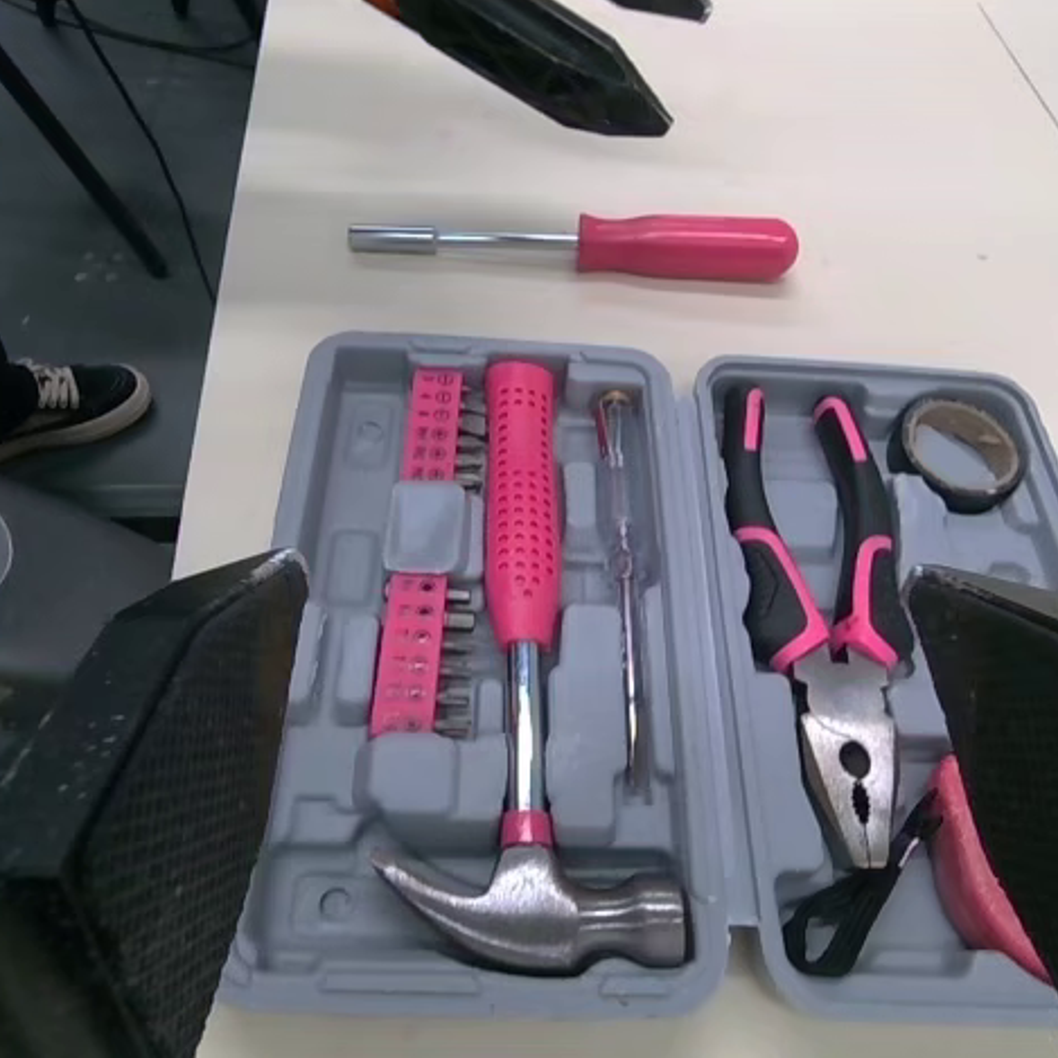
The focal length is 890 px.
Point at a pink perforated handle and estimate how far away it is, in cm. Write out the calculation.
Pixel: (522, 560)
Edge pixels: (488, 504), (556, 504)
Apparent size = 556 − 488 = 68 px
Actual size ≈ 2.0 cm
Depth = focal length × actual size ÷ apparent size = 890 × 2.0 ÷ 68 = 26.2 cm
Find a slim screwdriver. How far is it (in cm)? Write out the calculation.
Pixel: (671, 247)
Edge pixels: (348, 238), (797, 250)
Apparent size = √((797 − 348)² + (250 − 238)²) = 449 px
Actual size ≈ 17.3 cm
Depth = focal length × actual size ÷ apparent size = 890 × 17.3 ÷ 449 = 34.3 cm
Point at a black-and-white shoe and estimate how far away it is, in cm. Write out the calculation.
Pixel: (89, 404)
Edge pixels: (42, 364), (60, 446)
Apparent size = √((60 − 42)² + (446 − 364)²) = 84 px
Actual size ≈ 10.0 cm
Depth = focal length × actual size ÷ apparent size = 890 × 10.0 ÷ 84 = 106.0 cm
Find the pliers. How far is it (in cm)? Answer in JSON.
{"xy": [838, 664], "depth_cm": 24.3}
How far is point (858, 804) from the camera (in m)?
0.222
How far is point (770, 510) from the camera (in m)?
0.279
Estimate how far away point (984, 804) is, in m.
0.085
